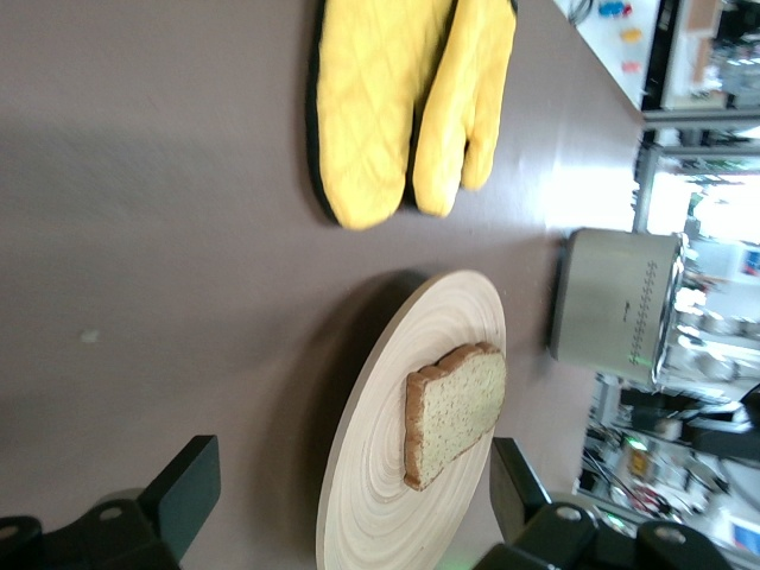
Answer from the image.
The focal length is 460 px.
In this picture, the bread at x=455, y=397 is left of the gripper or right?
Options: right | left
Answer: right
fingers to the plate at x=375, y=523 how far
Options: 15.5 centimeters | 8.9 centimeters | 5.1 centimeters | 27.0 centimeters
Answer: 27.0 centimeters
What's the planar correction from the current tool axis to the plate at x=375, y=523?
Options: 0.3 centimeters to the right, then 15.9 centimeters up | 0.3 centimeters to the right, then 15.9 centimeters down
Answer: 0.3 centimeters to the right, then 15.9 centimeters down
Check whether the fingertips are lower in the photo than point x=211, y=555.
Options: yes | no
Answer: no
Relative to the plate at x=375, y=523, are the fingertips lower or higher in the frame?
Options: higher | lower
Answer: higher
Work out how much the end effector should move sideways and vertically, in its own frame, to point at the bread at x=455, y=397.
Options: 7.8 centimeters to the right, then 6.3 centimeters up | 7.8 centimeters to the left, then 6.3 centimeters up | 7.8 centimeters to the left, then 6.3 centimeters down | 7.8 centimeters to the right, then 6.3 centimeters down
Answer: 7.8 centimeters to the right, then 6.3 centimeters down
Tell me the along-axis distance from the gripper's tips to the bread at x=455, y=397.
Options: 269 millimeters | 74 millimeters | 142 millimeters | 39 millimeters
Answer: 269 millimeters
